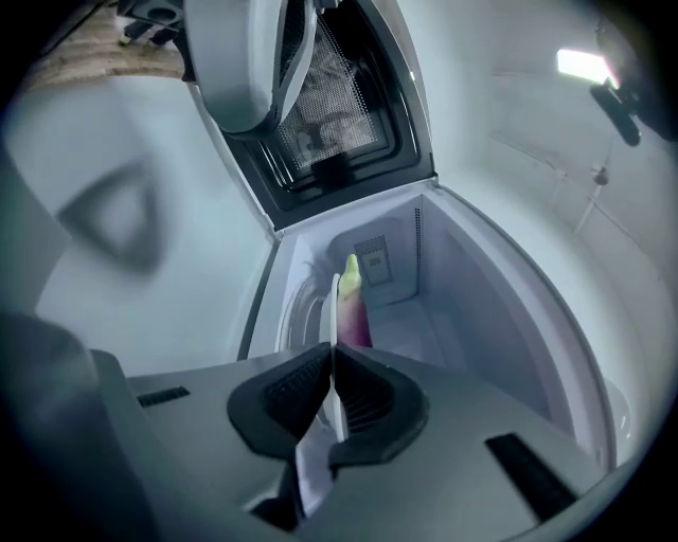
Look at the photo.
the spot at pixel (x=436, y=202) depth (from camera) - 6.2 inches.
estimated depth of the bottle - Not in view.
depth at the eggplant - 6.1 inches.
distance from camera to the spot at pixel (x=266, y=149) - 6.6 inches.
